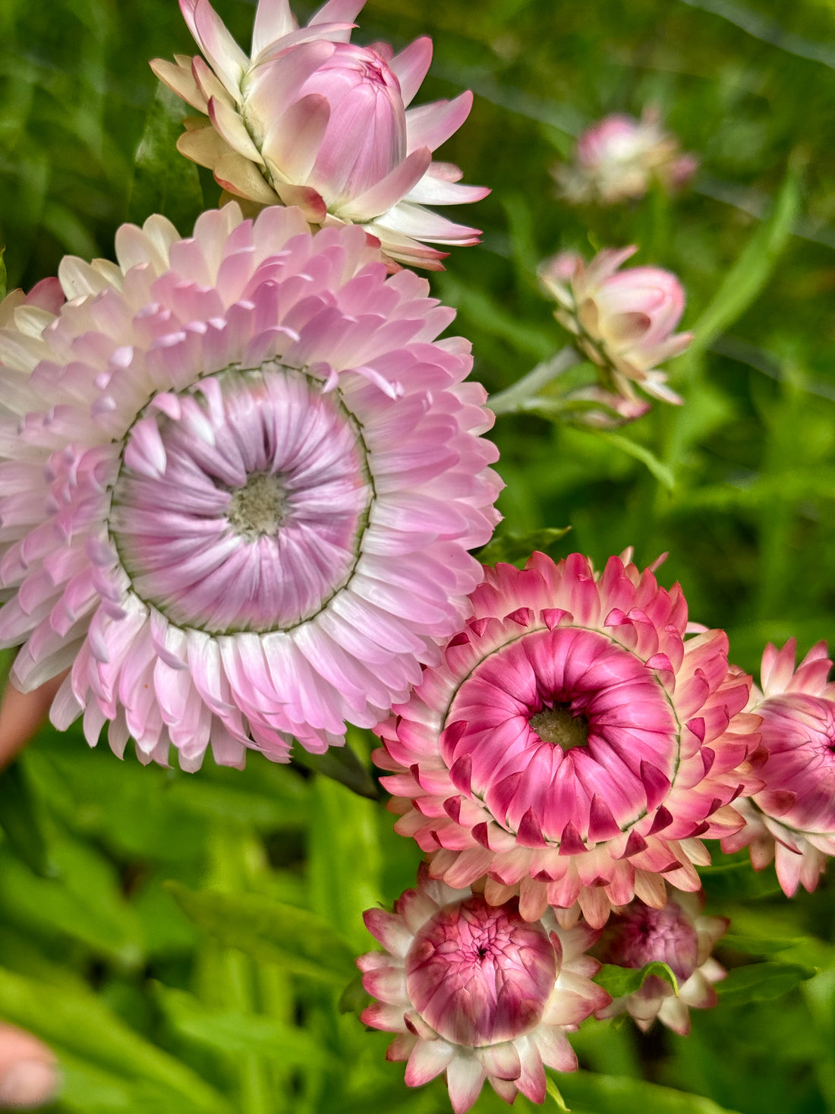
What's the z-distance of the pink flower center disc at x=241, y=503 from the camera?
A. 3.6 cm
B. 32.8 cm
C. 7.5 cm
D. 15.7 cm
D. 15.7 cm
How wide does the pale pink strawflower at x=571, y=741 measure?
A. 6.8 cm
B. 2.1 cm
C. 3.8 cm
C. 3.8 cm
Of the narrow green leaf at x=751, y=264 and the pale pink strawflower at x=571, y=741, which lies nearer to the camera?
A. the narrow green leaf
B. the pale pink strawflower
B. the pale pink strawflower
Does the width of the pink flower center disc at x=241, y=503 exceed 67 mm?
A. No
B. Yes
A. No
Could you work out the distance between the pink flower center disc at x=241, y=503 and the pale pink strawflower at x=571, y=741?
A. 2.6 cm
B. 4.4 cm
B. 4.4 cm
